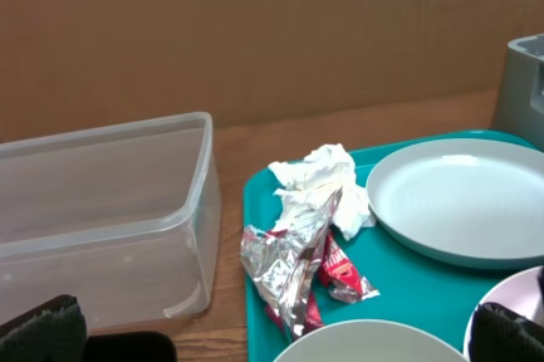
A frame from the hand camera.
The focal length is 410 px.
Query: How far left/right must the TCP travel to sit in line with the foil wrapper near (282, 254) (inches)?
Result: 0.1 inches right
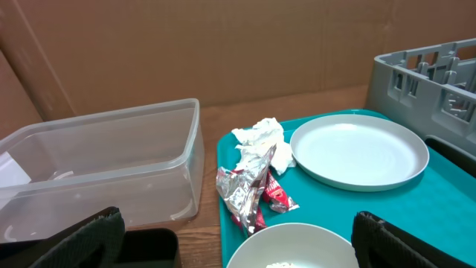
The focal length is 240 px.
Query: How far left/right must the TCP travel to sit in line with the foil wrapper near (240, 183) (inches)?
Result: 0.1 inches right
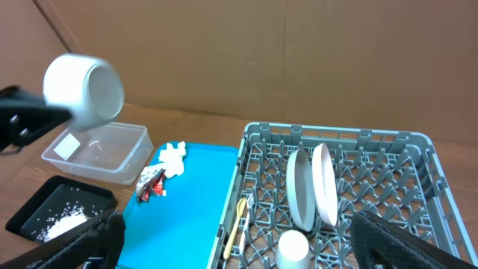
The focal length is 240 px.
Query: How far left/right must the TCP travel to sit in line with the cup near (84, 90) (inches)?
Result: 8.9 inches left
